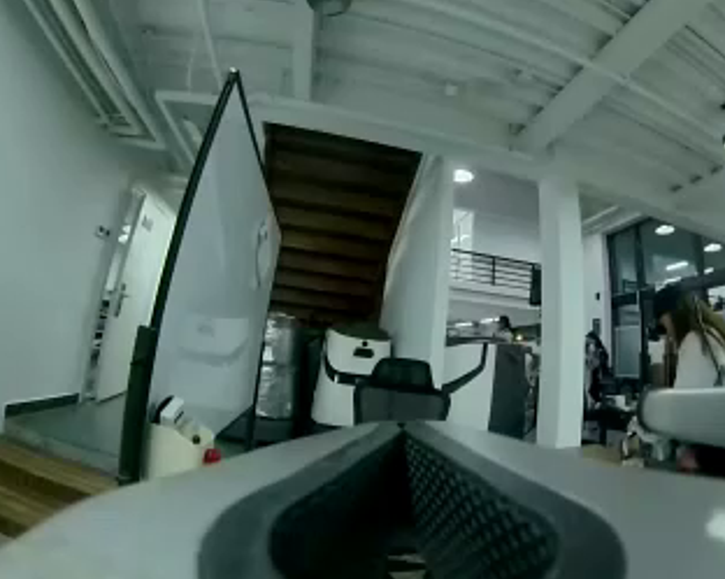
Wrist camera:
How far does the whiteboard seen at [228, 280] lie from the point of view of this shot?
0.958 meters
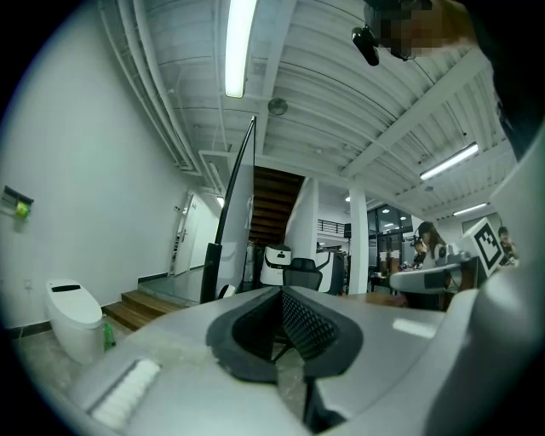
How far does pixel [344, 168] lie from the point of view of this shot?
2.250 meters
